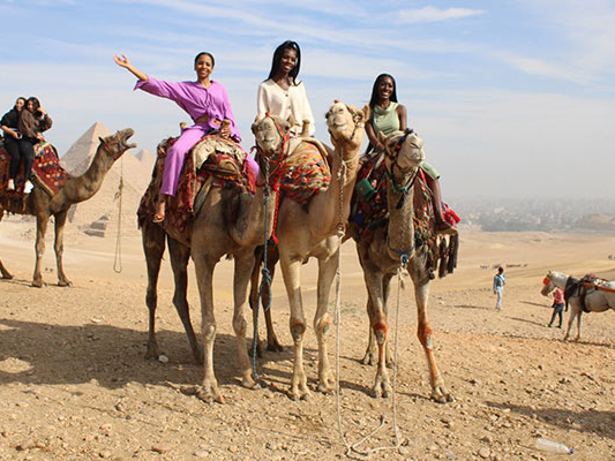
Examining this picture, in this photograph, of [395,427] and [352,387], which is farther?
[352,387]

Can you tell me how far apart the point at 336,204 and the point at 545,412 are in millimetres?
2947

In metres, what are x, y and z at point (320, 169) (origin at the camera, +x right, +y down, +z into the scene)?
(0.12, -0.59, 5.81)

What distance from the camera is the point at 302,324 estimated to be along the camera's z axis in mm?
5918

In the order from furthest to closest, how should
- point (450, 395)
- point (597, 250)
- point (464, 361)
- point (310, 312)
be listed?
point (597, 250) → point (310, 312) → point (464, 361) → point (450, 395)

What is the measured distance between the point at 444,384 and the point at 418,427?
4.25ft

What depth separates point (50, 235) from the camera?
145ft

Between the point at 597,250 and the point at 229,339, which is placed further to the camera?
the point at 597,250

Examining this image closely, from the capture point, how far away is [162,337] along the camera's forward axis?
26.3ft

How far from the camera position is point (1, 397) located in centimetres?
538

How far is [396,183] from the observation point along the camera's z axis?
5230 mm

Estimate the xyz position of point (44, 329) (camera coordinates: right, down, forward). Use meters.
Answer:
(-3.44, 1.29, 7.82)

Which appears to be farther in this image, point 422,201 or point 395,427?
point 422,201

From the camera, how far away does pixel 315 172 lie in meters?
5.75

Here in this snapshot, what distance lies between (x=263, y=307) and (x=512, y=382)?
3.00 metres

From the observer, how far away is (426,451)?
4837 millimetres

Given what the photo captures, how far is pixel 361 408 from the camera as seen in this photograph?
5679 mm

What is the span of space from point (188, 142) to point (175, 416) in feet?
9.18

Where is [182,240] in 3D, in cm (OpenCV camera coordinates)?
(-135, 11, 647)

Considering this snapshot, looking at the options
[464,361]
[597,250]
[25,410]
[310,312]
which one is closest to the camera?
[25,410]

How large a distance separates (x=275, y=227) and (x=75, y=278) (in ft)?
29.8

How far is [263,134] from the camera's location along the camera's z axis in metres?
5.04

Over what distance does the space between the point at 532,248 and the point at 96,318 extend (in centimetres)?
6858
